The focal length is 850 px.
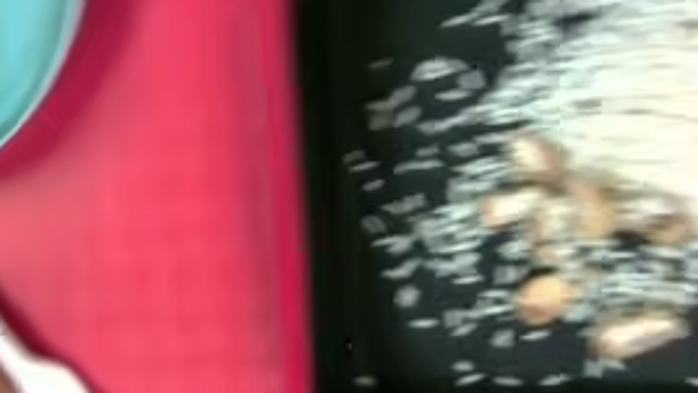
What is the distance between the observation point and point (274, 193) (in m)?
0.315

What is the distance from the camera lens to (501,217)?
304 millimetres

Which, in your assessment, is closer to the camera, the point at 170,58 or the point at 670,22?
the point at 670,22

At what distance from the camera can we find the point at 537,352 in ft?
1.025

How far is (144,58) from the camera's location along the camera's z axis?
12.33 inches

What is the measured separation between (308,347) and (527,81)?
114 millimetres

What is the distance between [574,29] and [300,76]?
0.292ft

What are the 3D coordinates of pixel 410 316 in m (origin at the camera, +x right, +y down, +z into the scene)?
(0.021, 0.044, 0.316)

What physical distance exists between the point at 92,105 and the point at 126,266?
65 mm

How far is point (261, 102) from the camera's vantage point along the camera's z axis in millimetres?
311

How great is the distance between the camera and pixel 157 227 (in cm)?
32.3

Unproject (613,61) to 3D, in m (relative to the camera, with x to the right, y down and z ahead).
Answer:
(0.082, -0.043, 0.293)

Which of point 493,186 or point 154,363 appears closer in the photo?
point 493,186

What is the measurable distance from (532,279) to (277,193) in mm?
93

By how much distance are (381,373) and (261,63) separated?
0.402 ft

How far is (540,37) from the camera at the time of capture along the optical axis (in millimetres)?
295

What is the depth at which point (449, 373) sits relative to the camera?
1.043 ft

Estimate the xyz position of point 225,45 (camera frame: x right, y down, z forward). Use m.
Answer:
(-0.046, -0.055, 0.309)

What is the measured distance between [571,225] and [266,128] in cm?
10.9

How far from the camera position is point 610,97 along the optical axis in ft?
0.966
